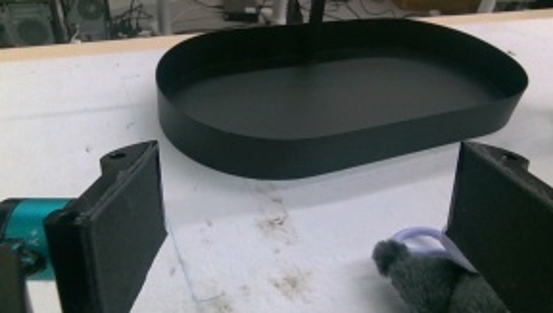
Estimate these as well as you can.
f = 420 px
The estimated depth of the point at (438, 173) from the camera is 270 millimeters.
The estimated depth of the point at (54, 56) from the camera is 371 millimeters.
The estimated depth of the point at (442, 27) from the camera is 400 millimeters.
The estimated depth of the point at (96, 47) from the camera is 389 millimeters.
